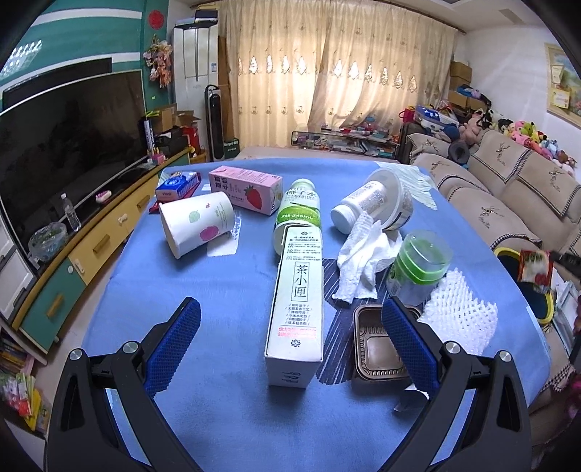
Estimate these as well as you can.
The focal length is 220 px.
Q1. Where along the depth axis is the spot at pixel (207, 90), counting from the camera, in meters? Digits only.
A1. 1.807

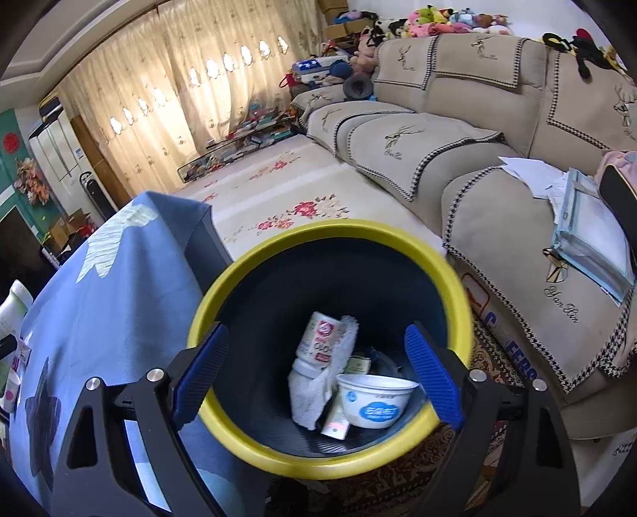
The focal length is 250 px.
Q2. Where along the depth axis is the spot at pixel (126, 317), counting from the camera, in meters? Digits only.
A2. 0.175

